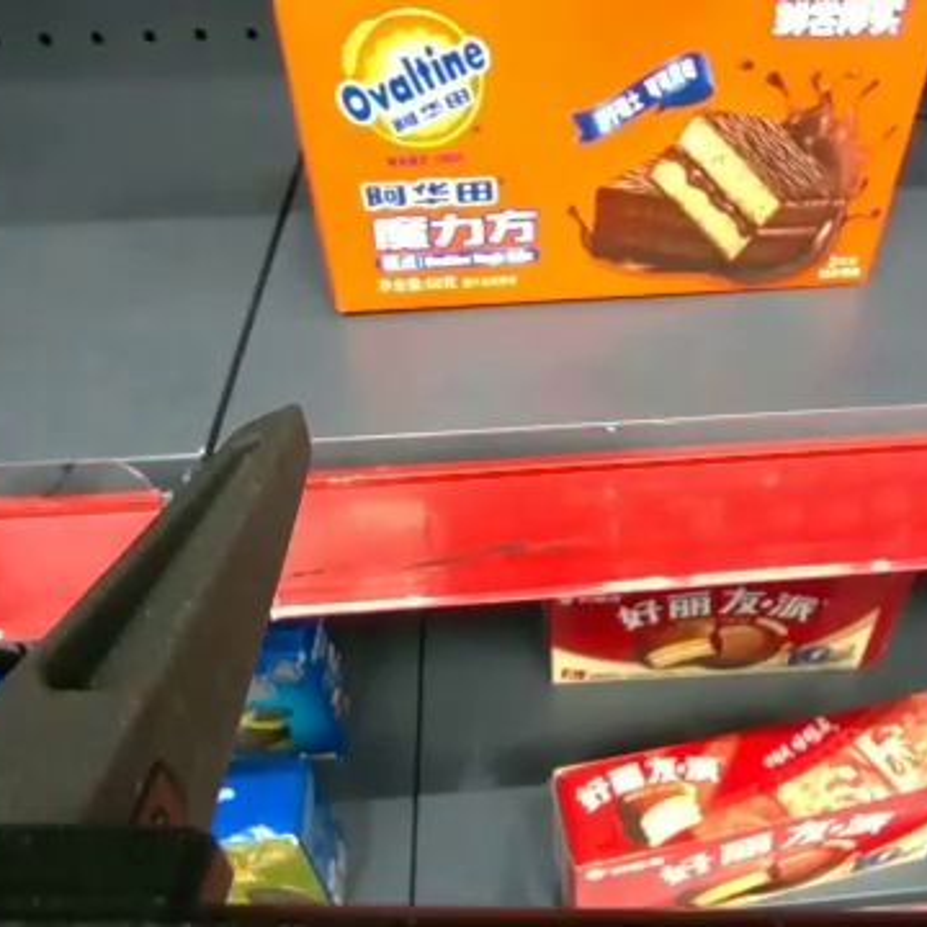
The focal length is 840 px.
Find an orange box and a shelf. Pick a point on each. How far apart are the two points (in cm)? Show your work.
Orange box: at (608, 142), depth: about 24.7 cm
Shelf: at (65, 307), depth: about 28.0 cm
Offset in the image plane: about 18.6 cm
Depth offset = 28.0 - 24.7 = 3.3 cm
Total distance = sqrt(offset in the image plane^2 + depth offset^2) = sqrt(18.6^2 + 3.3^2) = 18.9 cm
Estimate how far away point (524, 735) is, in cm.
61.3
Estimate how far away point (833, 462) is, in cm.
24.3
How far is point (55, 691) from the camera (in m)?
0.073
